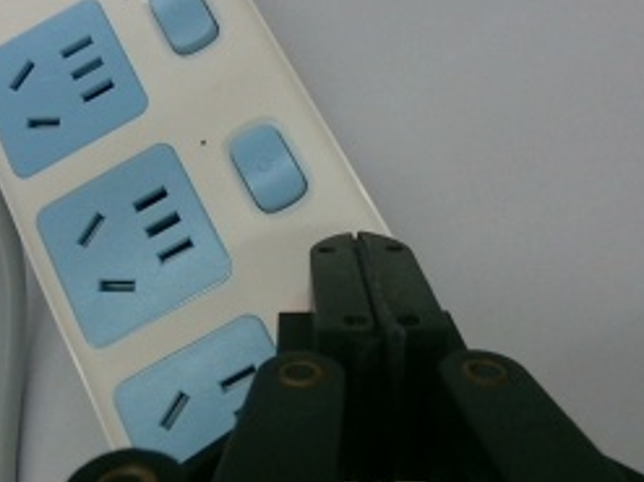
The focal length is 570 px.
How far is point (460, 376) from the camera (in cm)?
7.0
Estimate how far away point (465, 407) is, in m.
0.064
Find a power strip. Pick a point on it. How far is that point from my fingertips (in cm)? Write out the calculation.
Where the fingertips would meet: at (361, 274), depth ≈ 11.2 cm
Power strip: at (178, 178), depth ≈ 12.1 cm
Forward = object depth - fingertip depth = 12.1 - 11.2 = 0.9 cm
Right of the fingertips ≈ -3.8 cm
Down from the fingertips ≈ -2.0 cm
Straight-line distance = sqrt(forward^2 + right^2 + down^2) = sqrt(0.9^2 + (-3.8)^2 + (-2.0)^2) = 4.4 cm
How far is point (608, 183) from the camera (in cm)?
14.1
